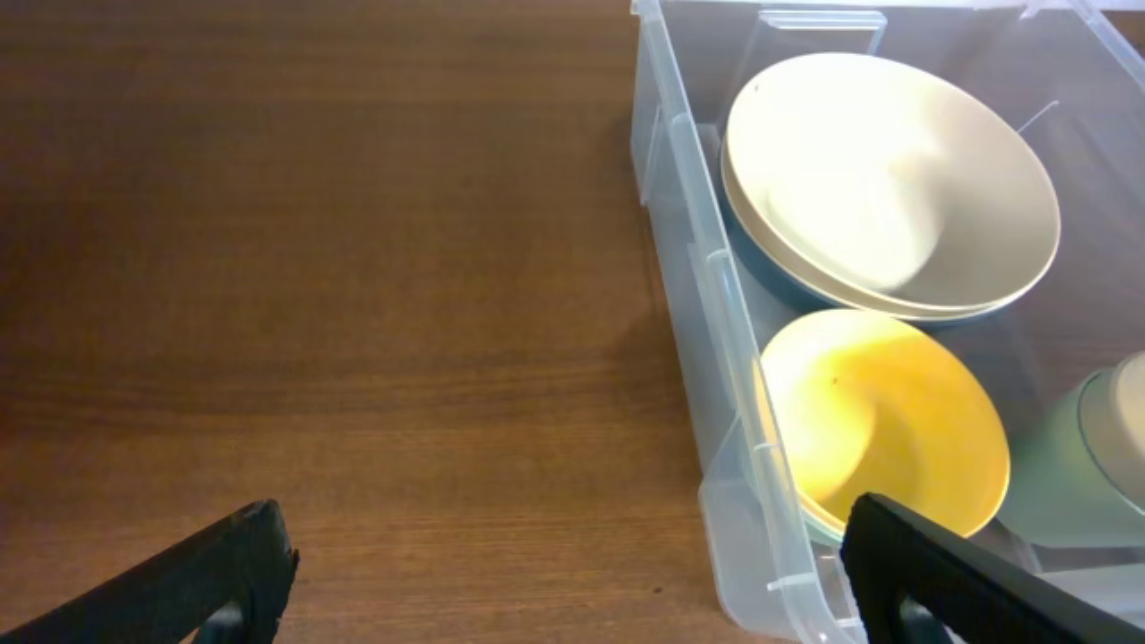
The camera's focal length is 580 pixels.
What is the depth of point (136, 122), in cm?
43.7
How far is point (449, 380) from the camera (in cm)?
34.9
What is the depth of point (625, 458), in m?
0.331
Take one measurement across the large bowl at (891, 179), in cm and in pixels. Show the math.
Actual size ~ 20.4 cm
Edge pixels: (739, 93), (1043, 271)
Size in the image = sqrt((1043 - 739)**2 + (271 - 93)**2) = 352 px
